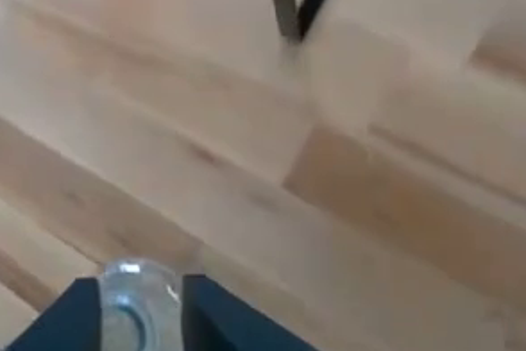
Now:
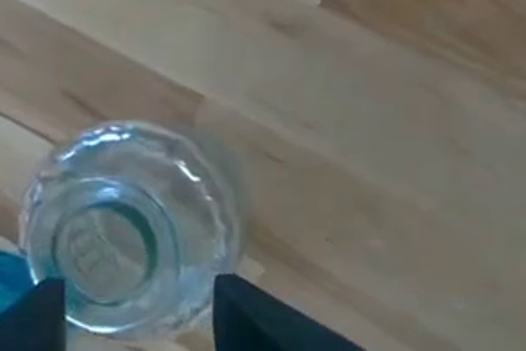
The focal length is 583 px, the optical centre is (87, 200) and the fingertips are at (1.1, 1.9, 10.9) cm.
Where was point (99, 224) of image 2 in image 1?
[115, 317]
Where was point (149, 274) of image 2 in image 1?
out of view
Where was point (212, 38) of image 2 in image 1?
[210, 204]
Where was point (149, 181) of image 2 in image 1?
[147, 296]
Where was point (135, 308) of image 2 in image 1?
out of view
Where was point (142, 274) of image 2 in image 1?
[136, 350]
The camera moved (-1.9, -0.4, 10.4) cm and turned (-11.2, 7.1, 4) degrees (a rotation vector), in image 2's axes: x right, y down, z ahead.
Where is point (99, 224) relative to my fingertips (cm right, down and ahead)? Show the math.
In image 1: (115, 317)
Lens distortion: small
Corrected for the turn = (115, 317) rotated by (11.2, -7.1, -4) degrees = (47, 202)
Disparity in x = 47 − 99 = -52 px
Pixels from centre = 47 − 87 = -40 px
Depth = (focal length × move right − pixels from centre × move ahead) / disparity = (583 × (-1.9) − (-40) × 10.4) / (-52) = (-1107.7 − (-416)) / (-52) = -691.7 / (-52) = 13.3 cm
Right of the camera = (x − centre x) × depth / focal length = (99 − 87) × 13.3 / 583 = 0.3 cm
Down from the camera = (y − centre y) × depth / focal length = (224 − 200) × 13.3 / 583 = 0.5 cm
From the fingertips = (right, down, depth) − fingertips = (0.3, 0.5, 13.3) − (1.1, 1.9, 10.9) = (-0.8, -1.4, 2.4) cm
Is that point where the fingertips would close? no
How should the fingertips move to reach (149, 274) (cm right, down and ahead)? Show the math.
In image 1: out of view, so can't triangulate
Estimated depth ≈ 12.8 cm
Right of the camera = (x − centre x) × depth / focal length = (149 − 87) × 12.8 / 583 = 1.4 cm
Down from the camera = (y − centre y) × depth / focal length = (274 − 200) × 12.8 / 583 = 1.6 cm
From the fingertips = (right, down, depth) − fingertips = (1.4, 1.6, 12.8) − (1.1, 1.9, 10.9) = (0.3, -0.3, 1.9) cm
Is that point where the fingertips would close? no
